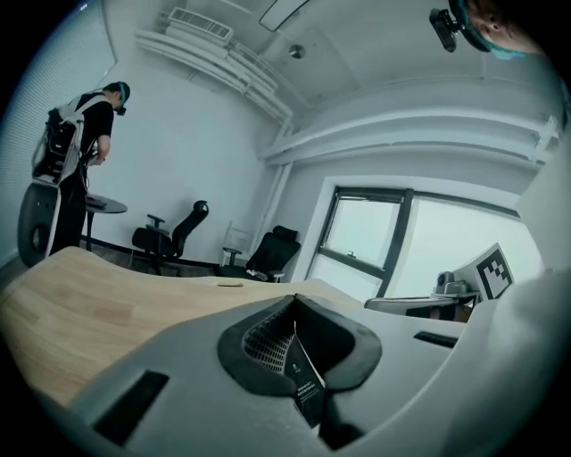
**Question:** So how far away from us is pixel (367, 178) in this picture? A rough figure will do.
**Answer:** 1.3 meters.

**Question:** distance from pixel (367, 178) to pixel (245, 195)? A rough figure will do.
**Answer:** 1.8 meters.

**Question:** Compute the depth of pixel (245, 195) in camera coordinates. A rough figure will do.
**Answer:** 2.1 meters.

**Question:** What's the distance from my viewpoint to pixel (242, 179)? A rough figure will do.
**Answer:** 2.0 meters.

